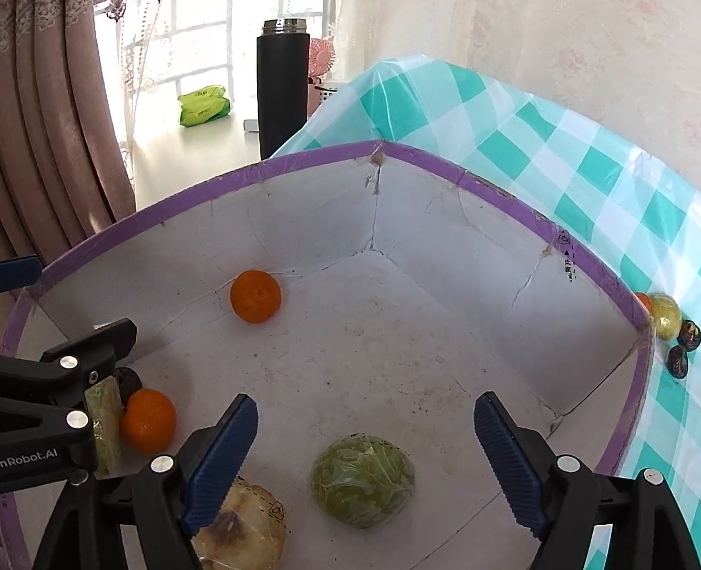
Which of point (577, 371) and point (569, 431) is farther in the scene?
point (577, 371)

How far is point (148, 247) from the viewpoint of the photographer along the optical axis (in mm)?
194

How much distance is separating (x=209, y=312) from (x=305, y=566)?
207 millimetres

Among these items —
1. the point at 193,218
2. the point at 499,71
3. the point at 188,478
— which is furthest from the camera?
the point at 499,71

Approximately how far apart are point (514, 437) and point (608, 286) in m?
0.134

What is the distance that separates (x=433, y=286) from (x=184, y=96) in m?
0.779

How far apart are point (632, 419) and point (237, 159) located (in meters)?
0.549

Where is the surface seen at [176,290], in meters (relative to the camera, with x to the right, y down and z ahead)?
(-0.136, 0.002, 0.228)

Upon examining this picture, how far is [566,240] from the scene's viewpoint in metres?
0.167

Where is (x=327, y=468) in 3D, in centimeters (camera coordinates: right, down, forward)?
(-1.3, 9.9, 15.6)

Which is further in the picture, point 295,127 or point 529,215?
point 295,127

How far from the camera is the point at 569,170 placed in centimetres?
34.5

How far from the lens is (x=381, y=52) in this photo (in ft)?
2.532

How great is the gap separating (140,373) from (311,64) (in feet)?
2.055

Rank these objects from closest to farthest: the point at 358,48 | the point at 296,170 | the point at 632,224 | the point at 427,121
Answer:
the point at 296,170 → the point at 427,121 → the point at 632,224 → the point at 358,48

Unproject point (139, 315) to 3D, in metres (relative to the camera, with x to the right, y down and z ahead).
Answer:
(-0.165, 0.019, 0.214)

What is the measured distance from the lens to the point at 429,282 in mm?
280

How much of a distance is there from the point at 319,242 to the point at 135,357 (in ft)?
0.634

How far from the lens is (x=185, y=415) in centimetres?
20.1

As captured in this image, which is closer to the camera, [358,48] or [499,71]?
[499,71]

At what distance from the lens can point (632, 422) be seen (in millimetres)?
80

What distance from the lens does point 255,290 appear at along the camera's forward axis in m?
0.243

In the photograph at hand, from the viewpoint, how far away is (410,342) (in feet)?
0.817
